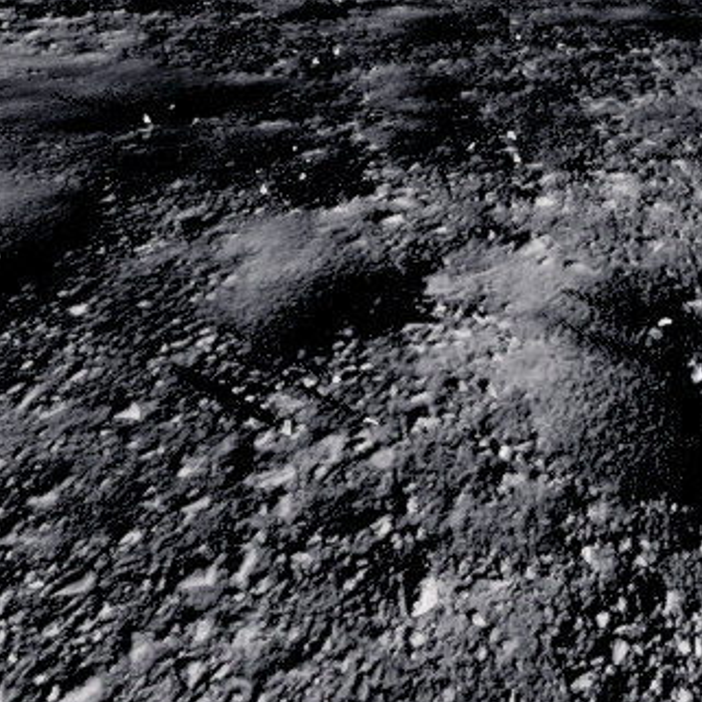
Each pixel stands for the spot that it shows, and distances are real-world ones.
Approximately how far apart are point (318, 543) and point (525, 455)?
0.60 m

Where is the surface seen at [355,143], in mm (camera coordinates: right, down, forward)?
(18, -975, 3275)

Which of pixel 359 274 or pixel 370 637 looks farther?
pixel 359 274

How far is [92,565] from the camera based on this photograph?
1.50 meters

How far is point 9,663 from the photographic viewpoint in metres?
1.33

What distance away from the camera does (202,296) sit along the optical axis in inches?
88.9

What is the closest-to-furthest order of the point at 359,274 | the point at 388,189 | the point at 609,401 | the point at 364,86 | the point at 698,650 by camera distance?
1. the point at 698,650
2. the point at 609,401
3. the point at 359,274
4. the point at 388,189
5. the point at 364,86

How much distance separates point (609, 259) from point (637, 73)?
261 centimetres

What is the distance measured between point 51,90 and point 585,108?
290cm

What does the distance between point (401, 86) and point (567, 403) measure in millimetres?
2673

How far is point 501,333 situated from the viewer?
220 cm

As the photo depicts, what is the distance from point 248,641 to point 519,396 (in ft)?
3.32

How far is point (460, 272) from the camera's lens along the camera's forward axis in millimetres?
2447

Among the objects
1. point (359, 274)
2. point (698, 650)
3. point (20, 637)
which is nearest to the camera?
point (20, 637)

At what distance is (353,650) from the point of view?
55.2 inches

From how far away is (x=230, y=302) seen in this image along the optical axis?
2239 millimetres

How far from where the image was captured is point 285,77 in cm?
408

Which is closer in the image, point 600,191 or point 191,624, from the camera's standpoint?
point 191,624

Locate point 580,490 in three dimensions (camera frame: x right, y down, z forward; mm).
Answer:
(568, 347, 1755)

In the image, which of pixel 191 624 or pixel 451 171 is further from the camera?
pixel 451 171

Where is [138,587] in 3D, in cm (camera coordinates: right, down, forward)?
(-45, 50, 147)

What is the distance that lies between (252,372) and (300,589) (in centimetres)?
69

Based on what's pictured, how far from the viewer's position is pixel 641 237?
8.97ft
